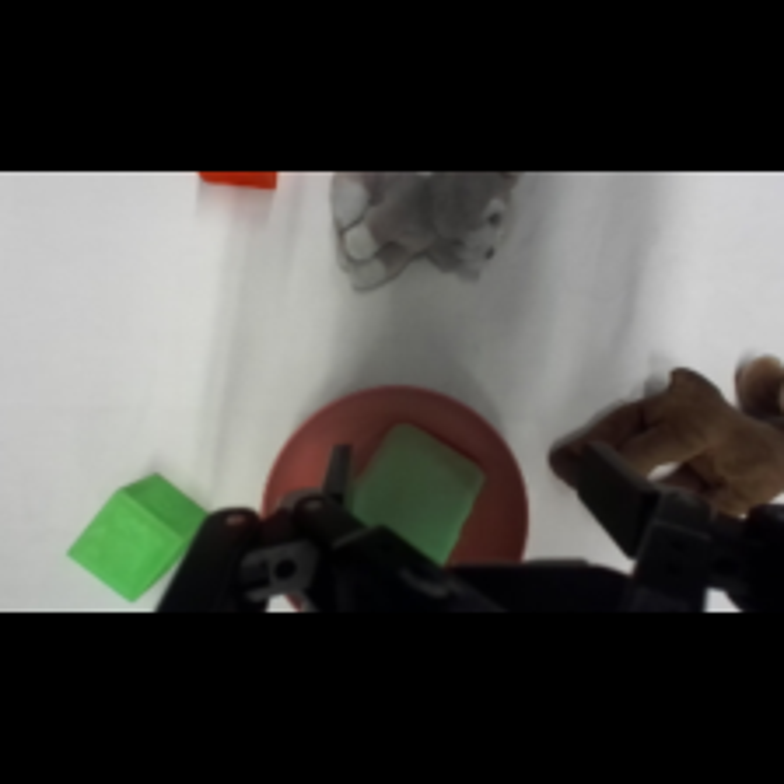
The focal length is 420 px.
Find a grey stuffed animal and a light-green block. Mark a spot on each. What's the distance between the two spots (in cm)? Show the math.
Grey stuffed animal: at (386, 222), depth ≈ 27.8 cm
Light-green block: at (145, 526), depth ≈ 28.5 cm
Gap in the image plane ≈ 26.0 cm
Depth gap = 28.5 - 27.8 = 0.7 cm
Straight-line distance = sqrt(gap in the image plane^2 + depth gap^2) = sqrt(26.0^2 + 0.7^2) = 26.0 cm
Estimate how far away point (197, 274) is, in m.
0.33
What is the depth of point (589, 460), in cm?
14.2
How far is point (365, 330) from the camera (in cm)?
33.4
